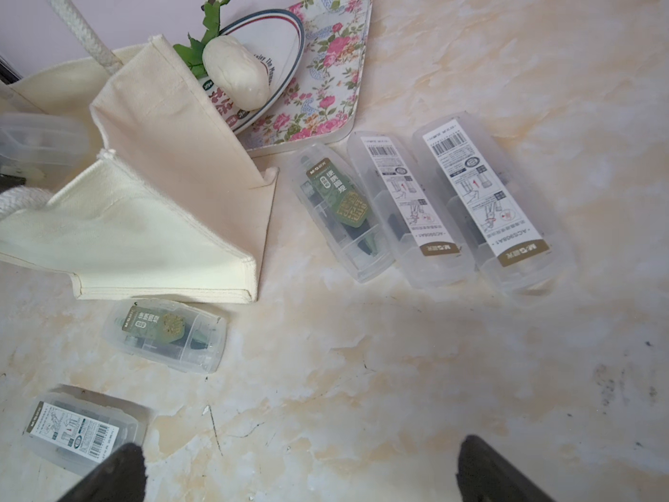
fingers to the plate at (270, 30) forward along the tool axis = 39.8 centimetres
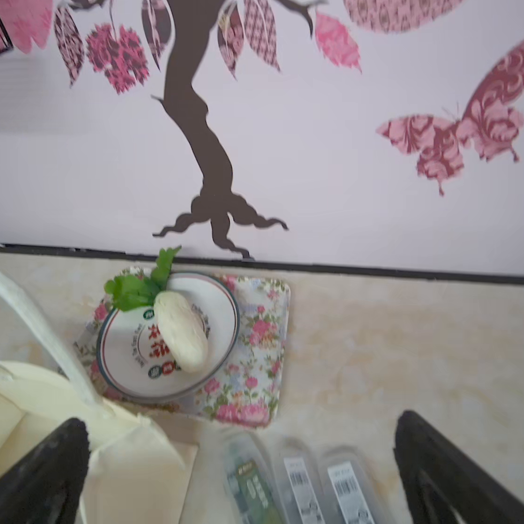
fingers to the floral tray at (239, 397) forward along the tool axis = 21.1 centimetres
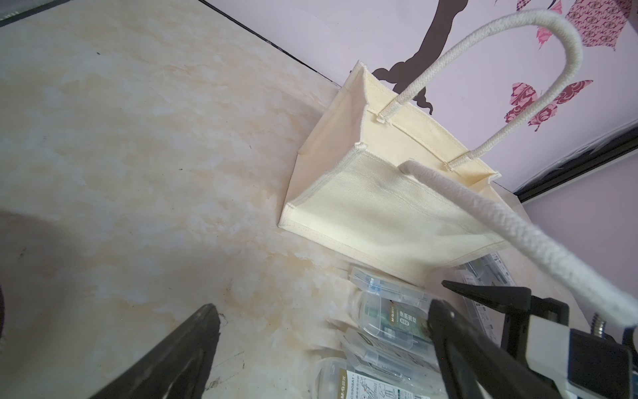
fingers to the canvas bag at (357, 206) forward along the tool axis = 13.3 centimetres
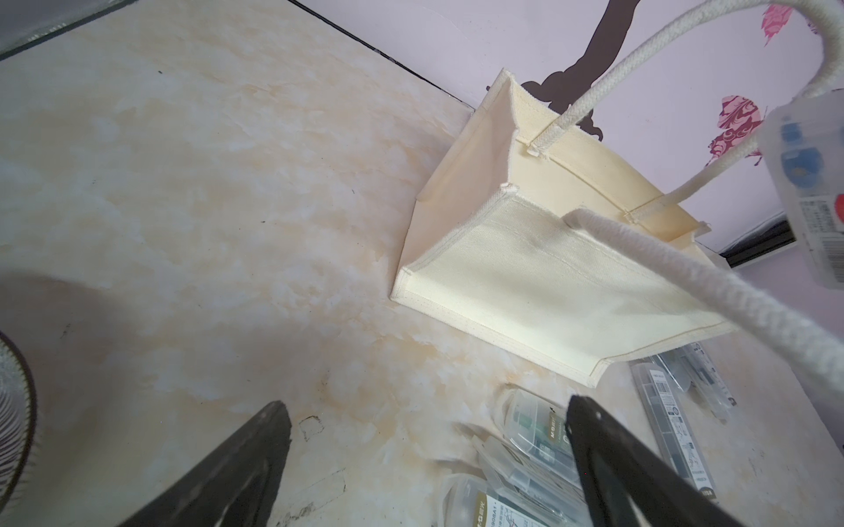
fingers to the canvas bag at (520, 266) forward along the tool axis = 11.1 centimetres
